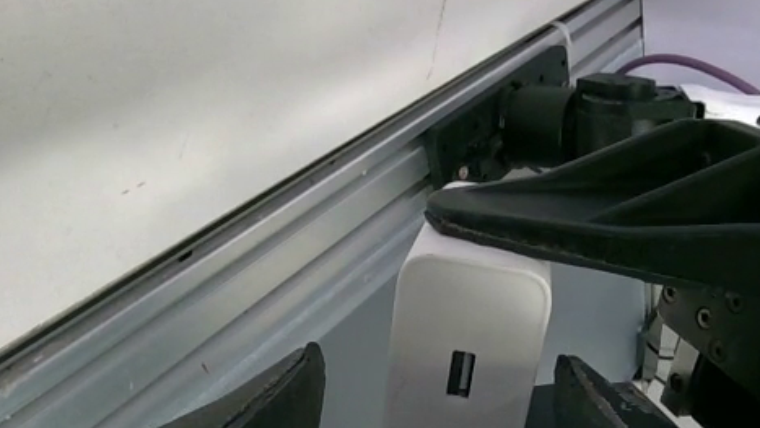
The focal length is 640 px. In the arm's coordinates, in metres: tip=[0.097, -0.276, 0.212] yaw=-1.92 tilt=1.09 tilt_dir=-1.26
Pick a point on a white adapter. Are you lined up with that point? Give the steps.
White adapter: at (474, 305)
Spot straight below the gripper: (437, 364)
Offset right in the picture ≈ -0.009 m (measured in the arm's xy plane; from this camera angle, the point appears right of the landing spot)
Offset up in the picture ≈ 0.020 m
Picture right, in the arm's axes = (cos(yaw), sin(yaw)) = (cos(-1.92), sin(-1.92)) = (-0.342, -0.940)
Picture up, in the arm's axes = (-sin(yaw), cos(yaw)) = (0.940, -0.342)
Move = offset right × picture right + offset up × picture up = -0.009 × (-0.342, -0.940) + 0.020 × (0.940, -0.342) = (0.022, 0.002) m
Goal = tip + move = (0.097, -0.276) + (0.022, 0.002) = (0.119, -0.274) m
Distance to move = √(0.022² + 0.002²) = 0.022 m
Lined up (within 0.02 m)? 0.022 ≥ 0.02, so no
